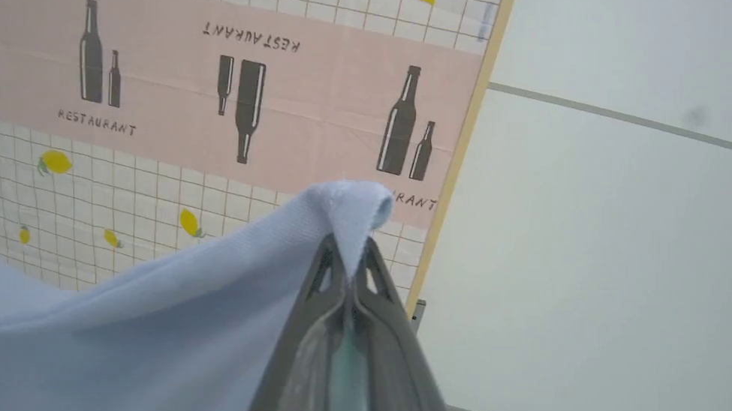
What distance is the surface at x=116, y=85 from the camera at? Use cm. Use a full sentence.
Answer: Looking through the camera, the surface at x=116, y=85 is about 66.5 cm away.
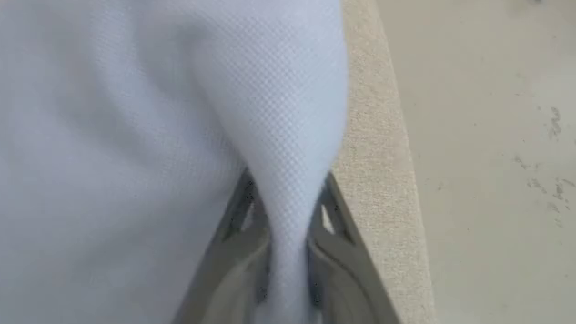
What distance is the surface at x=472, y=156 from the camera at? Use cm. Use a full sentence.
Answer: Looking through the camera, the surface at x=472, y=156 is about 86.8 cm away.
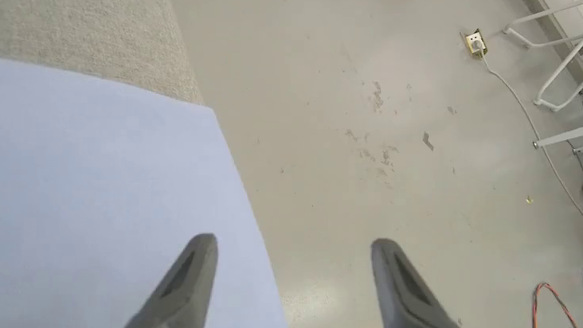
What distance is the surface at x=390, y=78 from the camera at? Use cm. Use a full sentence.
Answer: Looking through the camera, the surface at x=390, y=78 is about 109.8 cm away.
